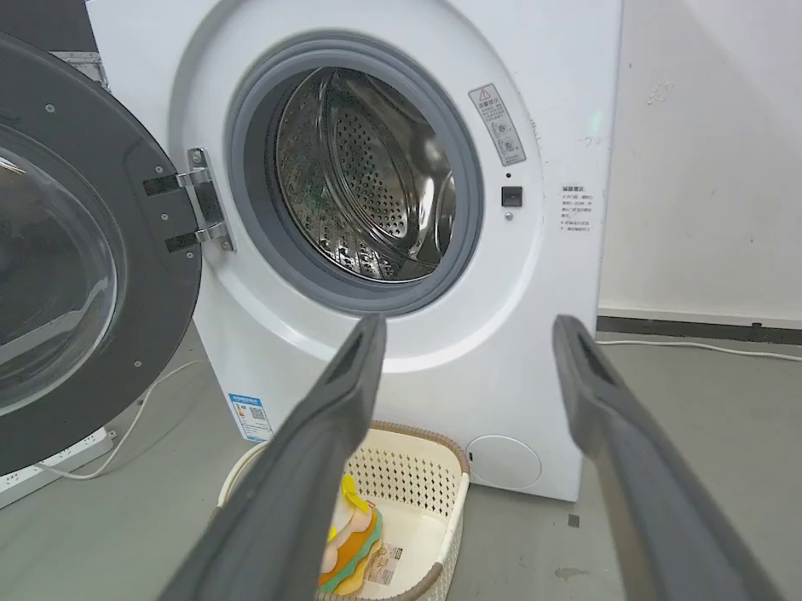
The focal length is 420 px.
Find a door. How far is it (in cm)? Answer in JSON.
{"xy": [25, 272], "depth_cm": 41.4}
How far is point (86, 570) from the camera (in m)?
0.60
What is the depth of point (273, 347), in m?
0.64
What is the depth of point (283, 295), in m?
0.61
